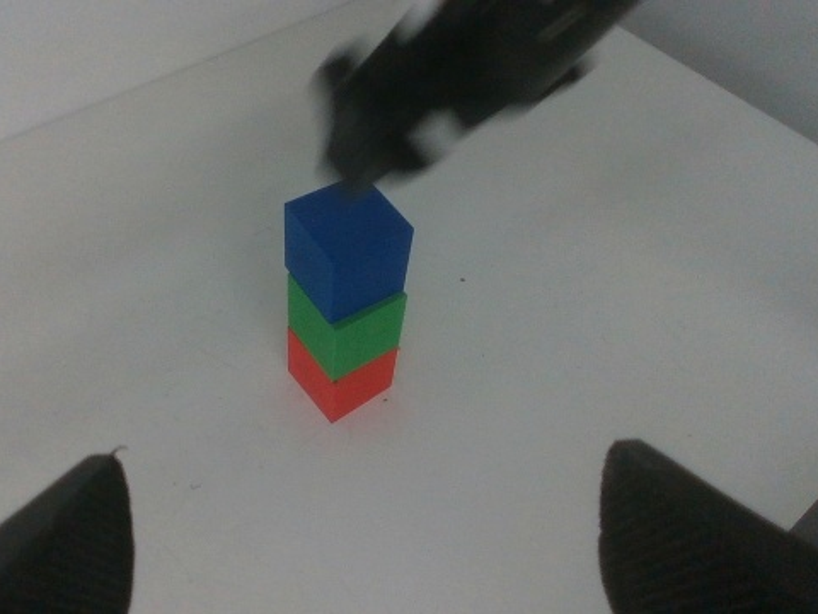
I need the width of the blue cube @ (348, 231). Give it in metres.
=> Probably around 0.071 metres.
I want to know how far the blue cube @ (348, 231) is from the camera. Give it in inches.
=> 15.9 inches, roughly.
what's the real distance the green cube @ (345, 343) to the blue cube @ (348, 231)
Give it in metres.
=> Around 0.070 metres, point to point.
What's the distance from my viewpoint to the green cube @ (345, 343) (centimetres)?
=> It's about 43.8 centimetres away.
